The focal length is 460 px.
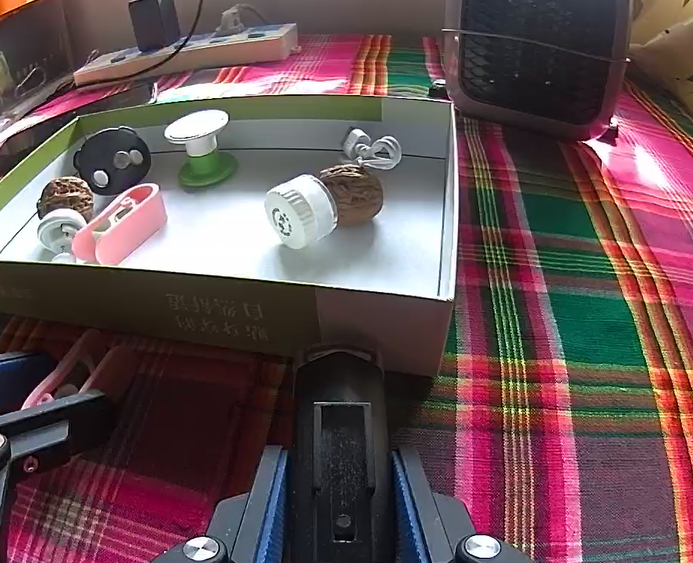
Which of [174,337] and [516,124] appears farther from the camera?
[516,124]

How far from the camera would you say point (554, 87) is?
249mm

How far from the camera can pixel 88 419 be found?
4.72 inches

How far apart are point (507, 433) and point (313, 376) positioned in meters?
0.06

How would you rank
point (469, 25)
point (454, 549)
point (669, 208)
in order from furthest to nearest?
1. point (469, 25)
2. point (669, 208)
3. point (454, 549)

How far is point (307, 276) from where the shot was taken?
18.2 centimetres

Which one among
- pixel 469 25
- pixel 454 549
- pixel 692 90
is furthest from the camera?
pixel 692 90

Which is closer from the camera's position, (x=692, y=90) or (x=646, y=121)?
(x=646, y=121)

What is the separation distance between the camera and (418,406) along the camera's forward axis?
0.14 m

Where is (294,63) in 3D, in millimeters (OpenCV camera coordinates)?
(-49, -215, 414)

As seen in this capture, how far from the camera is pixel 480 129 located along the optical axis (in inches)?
11.12

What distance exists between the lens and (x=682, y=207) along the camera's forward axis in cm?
22.7

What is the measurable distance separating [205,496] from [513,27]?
28.8cm

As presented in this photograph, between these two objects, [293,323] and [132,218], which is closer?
[293,323]

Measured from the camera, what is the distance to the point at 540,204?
0.728ft

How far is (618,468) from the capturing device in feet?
0.39

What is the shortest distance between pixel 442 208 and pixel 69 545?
0.20 m

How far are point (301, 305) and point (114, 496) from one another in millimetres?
83

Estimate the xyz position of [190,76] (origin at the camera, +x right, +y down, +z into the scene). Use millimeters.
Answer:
(-152, -209, 412)

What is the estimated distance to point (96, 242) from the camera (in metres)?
0.20

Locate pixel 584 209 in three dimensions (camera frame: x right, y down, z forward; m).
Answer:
(0.125, -0.042, 0.220)

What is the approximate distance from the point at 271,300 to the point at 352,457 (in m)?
0.05

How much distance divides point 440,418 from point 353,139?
0.466 feet
